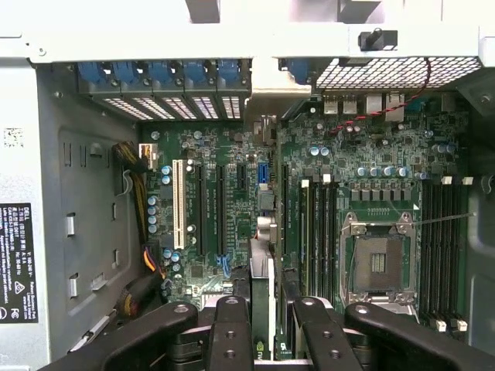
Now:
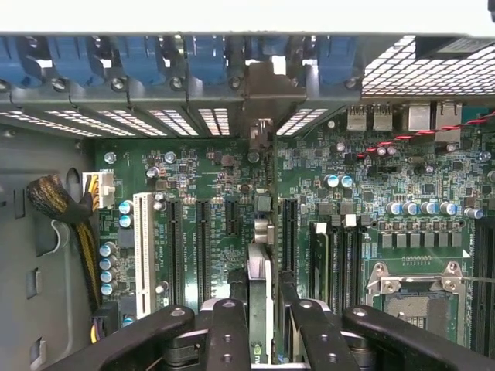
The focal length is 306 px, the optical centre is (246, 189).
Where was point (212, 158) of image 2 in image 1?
[227, 135]
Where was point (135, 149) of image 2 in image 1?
[173, 129]
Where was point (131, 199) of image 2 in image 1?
[170, 164]
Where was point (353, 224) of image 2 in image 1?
[328, 181]
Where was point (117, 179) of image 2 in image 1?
[159, 151]
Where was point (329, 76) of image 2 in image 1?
[295, 76]
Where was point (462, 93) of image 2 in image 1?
[401, 87]
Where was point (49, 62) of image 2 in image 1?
[142, 70]
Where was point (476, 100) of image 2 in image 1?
[413, 91]
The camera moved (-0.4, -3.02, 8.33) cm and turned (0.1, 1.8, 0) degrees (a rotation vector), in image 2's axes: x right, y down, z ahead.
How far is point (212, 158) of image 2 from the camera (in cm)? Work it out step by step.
Match in image 1: (227, 135)
Lens distortion: small
Corrected for the turn = (227, 135) rotated by (-0.1, -1.8, 0) degrees = (217, 135)
Parallax in y = 135 - 158 = -23 px
Pixels from centre = 135 - 189 = -54 px
Depth = (focal length * move down - pixels from centre * move ahead) / parallax = (306 * (-3.02) - (-54) * 8.33) / (-23) = (-924.12 - (-449.82)) / (-23) = -474.3 / (-23) = 20.6 cm
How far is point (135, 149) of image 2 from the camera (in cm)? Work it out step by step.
Match in image 1: (173, 129)
Lens distortion: small
Corrected for the turn = (173, 129) rotated by (-0.1, -1.8, 0) degrees = (163, 129)
Parallax in x = 163 - 135 = 28 px
Pixels from centre = 163 - 246 = -83 px
Depth = (focal length * move right - pixels from centre * move ahead) / parallax = (306 * (-0.4) - (-83) * 8.33) / 28 = (-122.4 - (-691.39)) / 28 = 568.99 / 28 = 20.3 cm
